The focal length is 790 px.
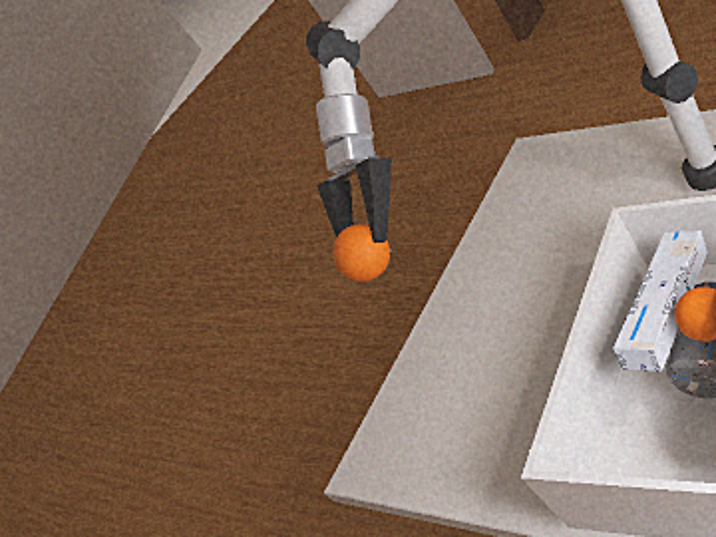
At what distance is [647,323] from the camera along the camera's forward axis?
843 mm

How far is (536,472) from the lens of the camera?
2.655 feet

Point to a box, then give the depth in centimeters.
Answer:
[661,301], 85.8 centimeters

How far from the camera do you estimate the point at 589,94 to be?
2.67 meters

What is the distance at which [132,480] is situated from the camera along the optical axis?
2.72m
